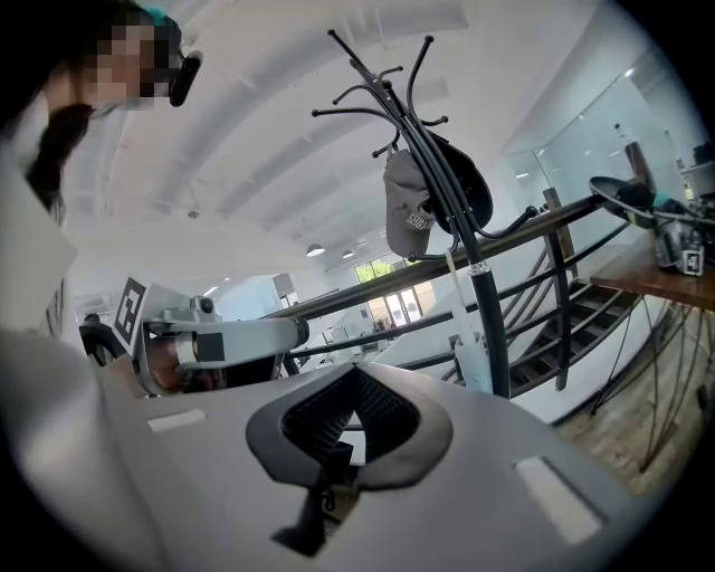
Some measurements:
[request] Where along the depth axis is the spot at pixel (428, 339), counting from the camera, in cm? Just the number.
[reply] 206.6
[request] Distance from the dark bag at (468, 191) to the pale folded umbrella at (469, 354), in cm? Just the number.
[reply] 36.3
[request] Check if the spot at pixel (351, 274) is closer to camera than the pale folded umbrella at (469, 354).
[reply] No
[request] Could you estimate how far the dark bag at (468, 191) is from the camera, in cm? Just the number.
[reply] 30.8
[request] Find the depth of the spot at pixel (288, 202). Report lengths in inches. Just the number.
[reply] 152.9
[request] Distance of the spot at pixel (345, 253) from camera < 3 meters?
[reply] No
